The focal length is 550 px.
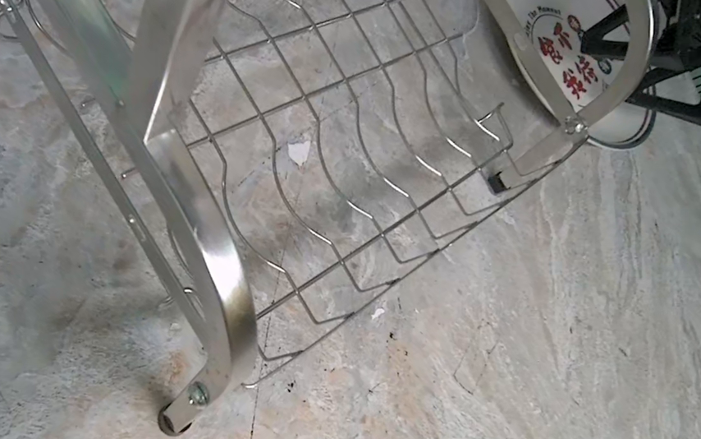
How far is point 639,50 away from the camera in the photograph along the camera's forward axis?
1.184 feet

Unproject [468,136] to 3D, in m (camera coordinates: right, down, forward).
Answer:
(0.092, -0.058, 0.471)

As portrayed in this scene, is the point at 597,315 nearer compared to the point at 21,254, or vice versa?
the point at 21,254

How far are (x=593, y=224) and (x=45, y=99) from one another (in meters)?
0.44

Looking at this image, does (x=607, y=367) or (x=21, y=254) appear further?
(x=607, y=367)

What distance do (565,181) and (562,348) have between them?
0.490 ft

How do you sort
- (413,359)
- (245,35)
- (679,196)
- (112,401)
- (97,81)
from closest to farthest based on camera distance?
(97,81) < (112,401) < (413,359) < (245,35) < (679,196)

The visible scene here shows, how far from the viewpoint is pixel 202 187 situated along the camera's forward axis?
156 mm

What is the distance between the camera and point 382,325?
1.164ft

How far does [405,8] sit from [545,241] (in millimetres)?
209

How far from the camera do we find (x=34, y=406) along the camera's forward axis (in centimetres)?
23.6

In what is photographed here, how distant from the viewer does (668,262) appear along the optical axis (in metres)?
0.55

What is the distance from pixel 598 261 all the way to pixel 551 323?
0.300ft

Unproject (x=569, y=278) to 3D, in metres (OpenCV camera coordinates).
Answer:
(0.176, 0.049, 0.468)

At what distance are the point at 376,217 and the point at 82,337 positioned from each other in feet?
0.67

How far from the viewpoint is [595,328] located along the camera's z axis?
46.0 centimetres

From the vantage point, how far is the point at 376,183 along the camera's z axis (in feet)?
1.31

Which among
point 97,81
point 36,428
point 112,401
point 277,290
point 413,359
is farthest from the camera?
point 413,359

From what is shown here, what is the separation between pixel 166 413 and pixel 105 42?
158 millimetres

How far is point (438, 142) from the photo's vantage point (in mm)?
449

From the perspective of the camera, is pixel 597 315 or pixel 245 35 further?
pixel 597 315

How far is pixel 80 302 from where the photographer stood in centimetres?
26.5

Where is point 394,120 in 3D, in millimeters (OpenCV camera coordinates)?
(30, -64, 433)
